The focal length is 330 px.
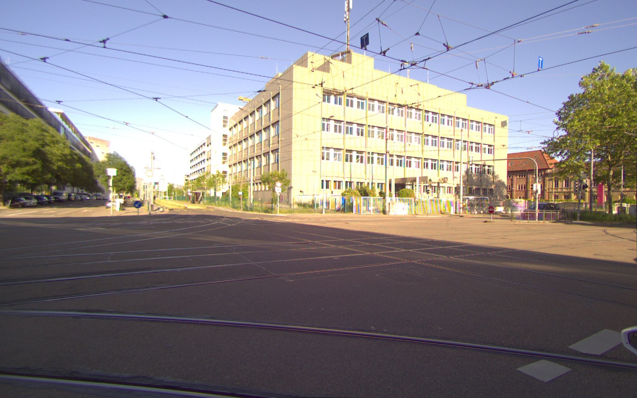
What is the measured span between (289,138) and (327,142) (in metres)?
6.87

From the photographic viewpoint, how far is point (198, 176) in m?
76.5

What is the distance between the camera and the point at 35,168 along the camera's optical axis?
37384 mm

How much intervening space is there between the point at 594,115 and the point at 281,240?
3478cm

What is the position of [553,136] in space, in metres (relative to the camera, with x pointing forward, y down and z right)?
(34.27, -6.59, 24.41)

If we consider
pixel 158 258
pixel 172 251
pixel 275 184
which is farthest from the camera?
pixel 275 184

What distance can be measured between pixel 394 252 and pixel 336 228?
885cm

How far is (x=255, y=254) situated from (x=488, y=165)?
8025cm

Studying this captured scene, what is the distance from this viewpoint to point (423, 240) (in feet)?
42.7

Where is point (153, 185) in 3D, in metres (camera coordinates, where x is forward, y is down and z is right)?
(30.80, -1.46, -15.83)

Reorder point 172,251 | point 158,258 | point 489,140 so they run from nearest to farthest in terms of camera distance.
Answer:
point 158,258 → point 172,251 → point 489,140

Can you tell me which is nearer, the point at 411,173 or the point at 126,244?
the point at 126,244

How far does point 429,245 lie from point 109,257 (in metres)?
10.1

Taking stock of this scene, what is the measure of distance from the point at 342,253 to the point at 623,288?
622cm

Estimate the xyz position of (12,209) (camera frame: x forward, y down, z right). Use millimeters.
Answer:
(39494, 944, -37272)

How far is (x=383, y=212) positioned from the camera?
38.2 meters

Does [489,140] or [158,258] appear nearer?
[158,258]

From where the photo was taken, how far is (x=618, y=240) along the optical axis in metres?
13.3

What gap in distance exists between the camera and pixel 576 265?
8077 millimetres

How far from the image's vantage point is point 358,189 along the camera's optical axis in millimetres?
52157

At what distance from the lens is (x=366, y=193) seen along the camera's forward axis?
43165 mm

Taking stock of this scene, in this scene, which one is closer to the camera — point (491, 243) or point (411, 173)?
point (491, 243)

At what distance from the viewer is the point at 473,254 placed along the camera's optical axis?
9.67m
